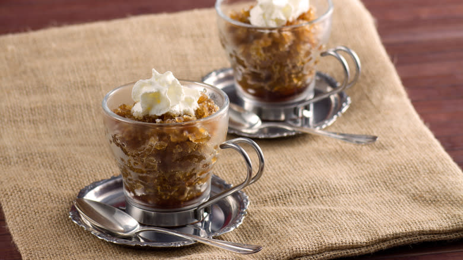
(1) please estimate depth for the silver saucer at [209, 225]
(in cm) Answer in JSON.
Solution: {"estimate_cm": 62}
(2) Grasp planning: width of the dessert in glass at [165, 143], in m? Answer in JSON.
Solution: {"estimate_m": 0.10}
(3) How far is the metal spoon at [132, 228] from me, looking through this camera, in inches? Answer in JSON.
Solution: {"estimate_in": 24}
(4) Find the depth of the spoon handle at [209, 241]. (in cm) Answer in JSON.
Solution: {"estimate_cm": 59}
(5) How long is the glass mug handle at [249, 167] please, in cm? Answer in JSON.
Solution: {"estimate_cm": 6}
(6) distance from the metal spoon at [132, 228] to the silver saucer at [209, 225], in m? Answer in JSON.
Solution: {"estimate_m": 0.05}
